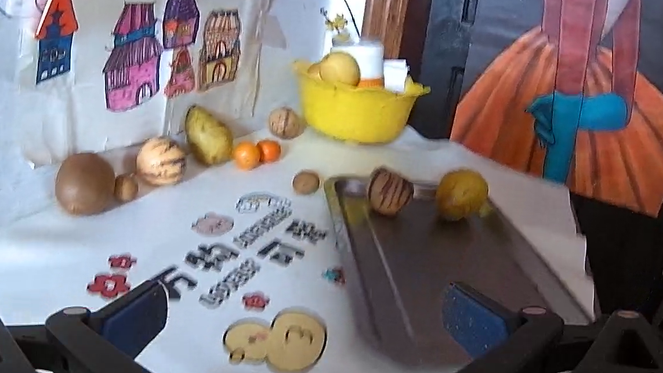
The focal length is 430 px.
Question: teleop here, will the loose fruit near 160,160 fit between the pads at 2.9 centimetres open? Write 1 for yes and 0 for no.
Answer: 0

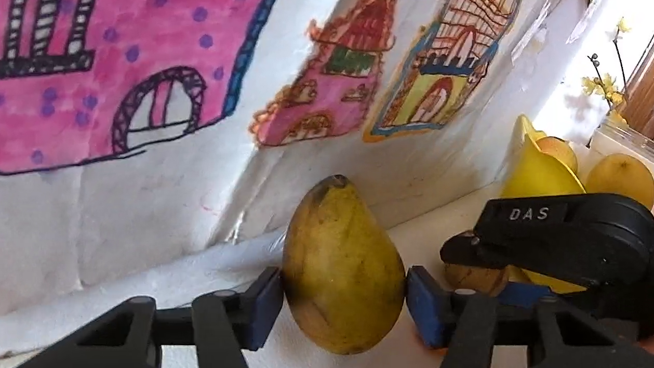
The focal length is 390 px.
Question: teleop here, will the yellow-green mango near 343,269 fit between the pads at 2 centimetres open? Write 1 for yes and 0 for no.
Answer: 0

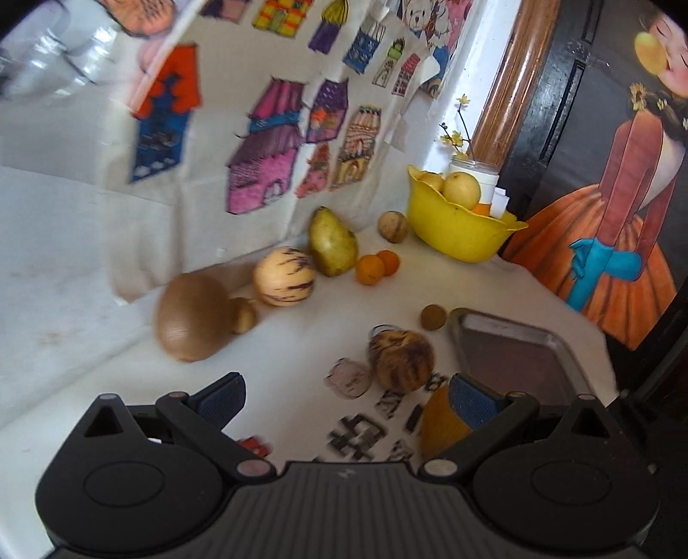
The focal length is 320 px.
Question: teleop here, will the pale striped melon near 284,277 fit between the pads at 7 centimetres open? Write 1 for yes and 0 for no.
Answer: 1

